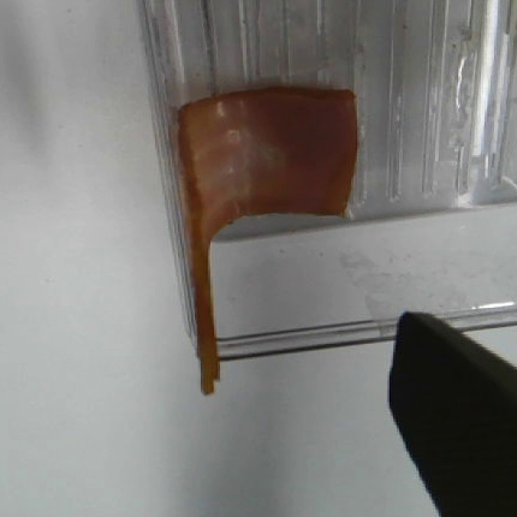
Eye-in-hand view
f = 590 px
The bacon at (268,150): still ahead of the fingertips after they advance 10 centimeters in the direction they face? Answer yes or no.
No
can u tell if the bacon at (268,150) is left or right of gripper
Right
